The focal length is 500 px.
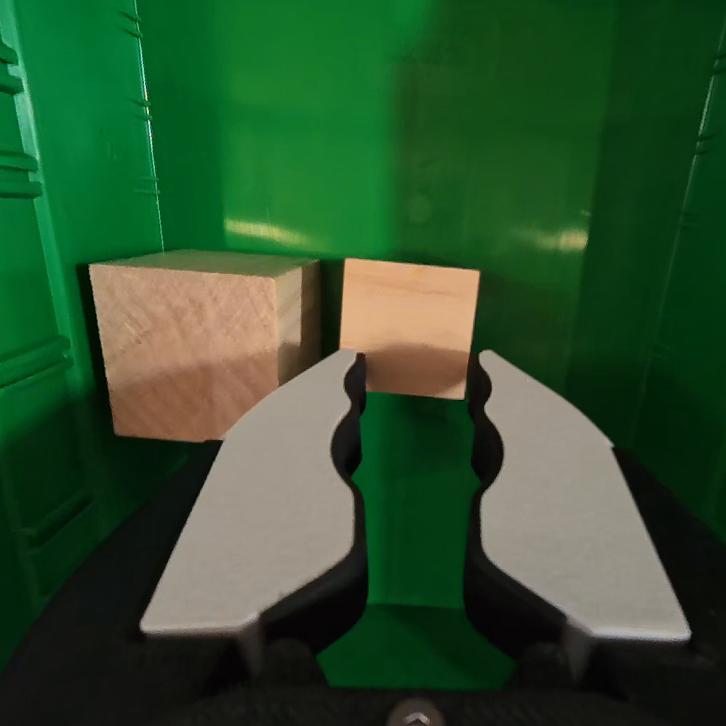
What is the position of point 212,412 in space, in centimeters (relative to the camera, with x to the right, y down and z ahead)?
(-4.2, 1.5, 15.0)

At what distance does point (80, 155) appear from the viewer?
152 millimetres

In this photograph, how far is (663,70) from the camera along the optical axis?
0.152m

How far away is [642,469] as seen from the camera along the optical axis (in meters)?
0.084

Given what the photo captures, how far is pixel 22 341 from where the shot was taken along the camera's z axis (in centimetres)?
13.8

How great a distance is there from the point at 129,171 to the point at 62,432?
0.083 meters

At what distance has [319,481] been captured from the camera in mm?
86

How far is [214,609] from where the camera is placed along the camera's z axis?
0.067 meters

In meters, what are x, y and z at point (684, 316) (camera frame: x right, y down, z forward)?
(0.110, -0.015, 0.158)

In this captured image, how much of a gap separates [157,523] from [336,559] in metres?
0.030

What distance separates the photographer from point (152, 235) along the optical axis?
183 millimetres

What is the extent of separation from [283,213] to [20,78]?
0.243 feet

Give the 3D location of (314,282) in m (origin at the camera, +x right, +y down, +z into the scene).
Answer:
(-0.015, -0.027, 0.177)

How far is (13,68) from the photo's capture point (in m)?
0.132

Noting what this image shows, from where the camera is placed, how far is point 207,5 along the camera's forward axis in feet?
0.547
